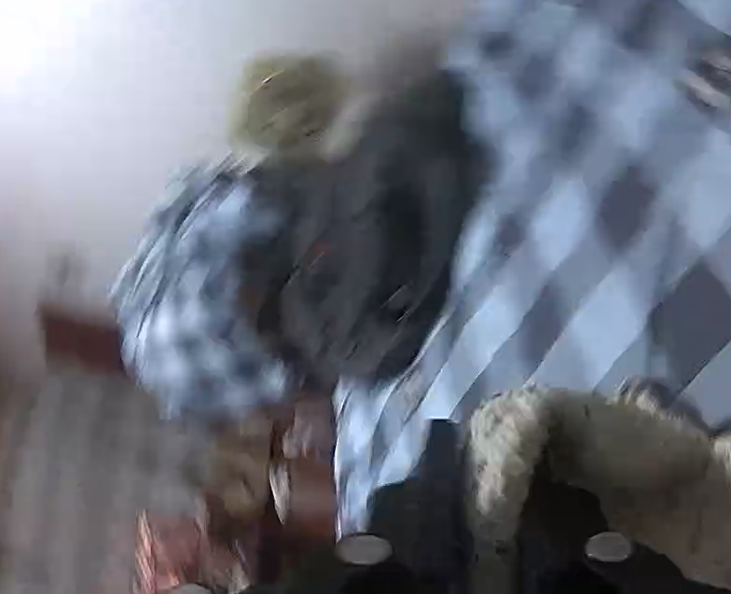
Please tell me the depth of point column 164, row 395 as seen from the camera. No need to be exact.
72 inches
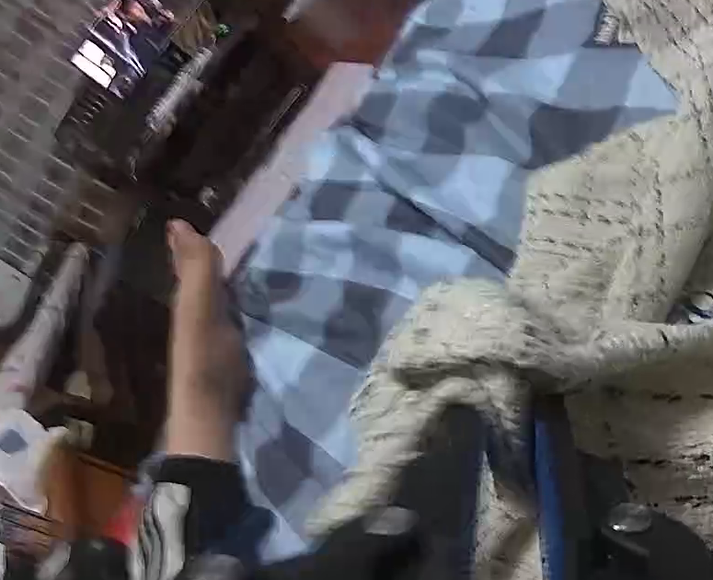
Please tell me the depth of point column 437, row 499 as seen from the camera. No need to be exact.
3 inches
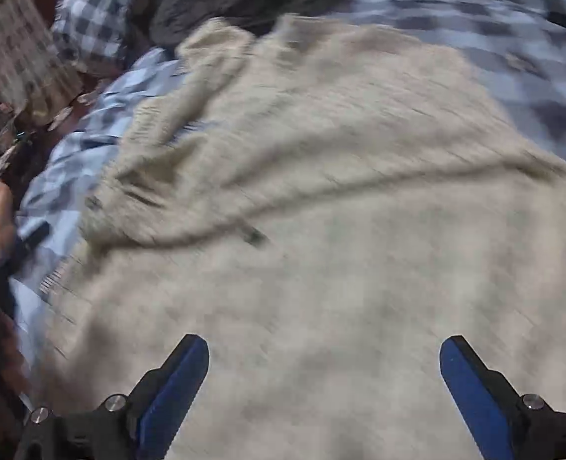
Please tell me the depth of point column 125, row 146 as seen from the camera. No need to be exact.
11 inches
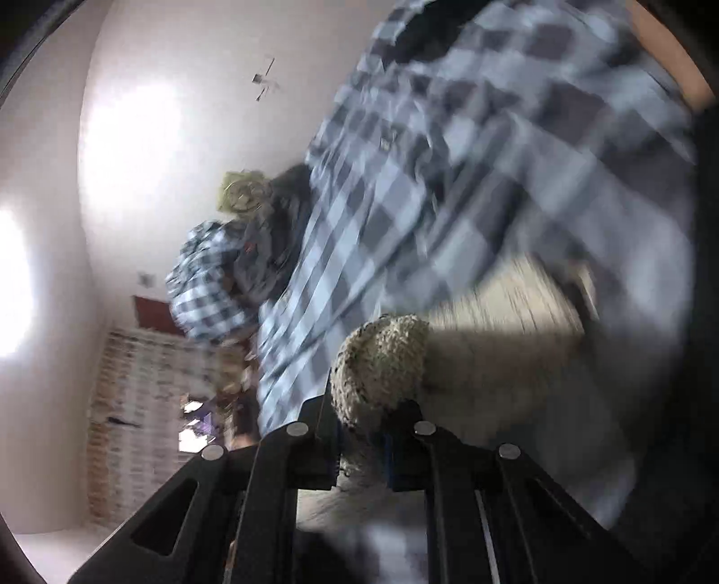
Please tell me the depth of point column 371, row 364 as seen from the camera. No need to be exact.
4 inches
